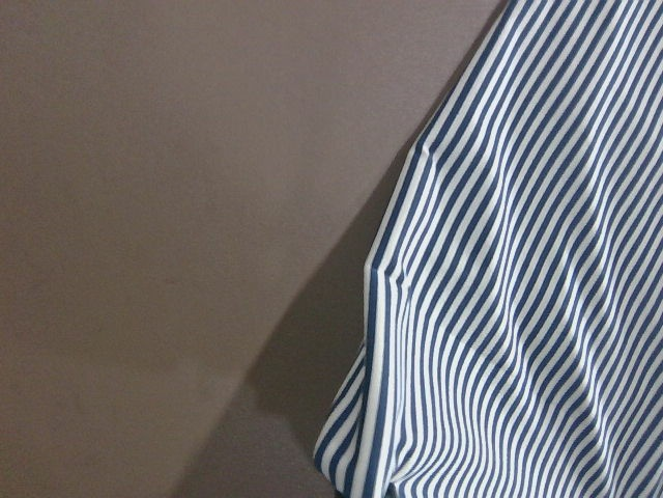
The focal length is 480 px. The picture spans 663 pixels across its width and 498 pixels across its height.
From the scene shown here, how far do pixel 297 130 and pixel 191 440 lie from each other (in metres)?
0.130

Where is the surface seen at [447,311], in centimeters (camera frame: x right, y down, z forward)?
(5.1, 2.6, 21.3)

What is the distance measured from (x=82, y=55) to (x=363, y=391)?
0.534 feet

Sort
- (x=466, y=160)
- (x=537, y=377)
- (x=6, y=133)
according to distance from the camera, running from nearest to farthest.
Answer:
(x=6, y=133) → (x=466, y=160) → (x=537, y=377)

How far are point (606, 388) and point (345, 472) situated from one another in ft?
0.491

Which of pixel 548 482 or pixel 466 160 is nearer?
pixel 466 160

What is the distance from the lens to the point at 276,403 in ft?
0.646

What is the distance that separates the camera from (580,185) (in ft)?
0.757

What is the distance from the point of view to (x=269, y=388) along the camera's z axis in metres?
0.196

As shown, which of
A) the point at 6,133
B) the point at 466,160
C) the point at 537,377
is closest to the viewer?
the point at 6,133

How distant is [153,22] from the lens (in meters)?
0.180

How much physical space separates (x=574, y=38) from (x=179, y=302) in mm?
214

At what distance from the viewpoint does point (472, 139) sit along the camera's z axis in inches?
8.31

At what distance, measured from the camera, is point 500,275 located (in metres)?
0.220

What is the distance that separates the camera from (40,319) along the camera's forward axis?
6.89 inches

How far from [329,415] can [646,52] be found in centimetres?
23.3

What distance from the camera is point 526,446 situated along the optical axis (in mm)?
232

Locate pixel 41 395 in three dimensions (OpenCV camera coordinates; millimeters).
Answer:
(-106, 53, 176)

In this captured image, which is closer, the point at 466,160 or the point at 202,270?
the point at 202,270

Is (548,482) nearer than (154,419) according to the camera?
No

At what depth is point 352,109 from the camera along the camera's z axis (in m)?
0.200

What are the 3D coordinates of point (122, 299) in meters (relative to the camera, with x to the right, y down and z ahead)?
(-0.079, 0.018, 0.181)

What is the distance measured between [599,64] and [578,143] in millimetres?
39
